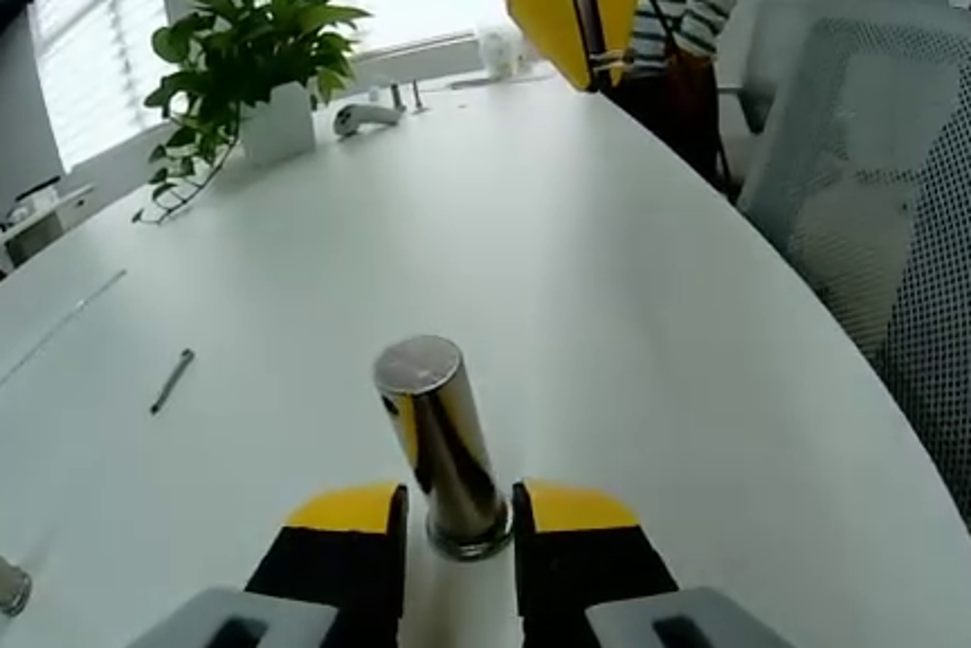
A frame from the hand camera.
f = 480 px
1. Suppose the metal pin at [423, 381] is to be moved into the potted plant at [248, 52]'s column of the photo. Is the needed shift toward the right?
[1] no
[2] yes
1
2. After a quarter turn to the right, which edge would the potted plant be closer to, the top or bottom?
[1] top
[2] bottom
1
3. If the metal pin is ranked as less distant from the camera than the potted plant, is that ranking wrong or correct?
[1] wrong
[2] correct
2
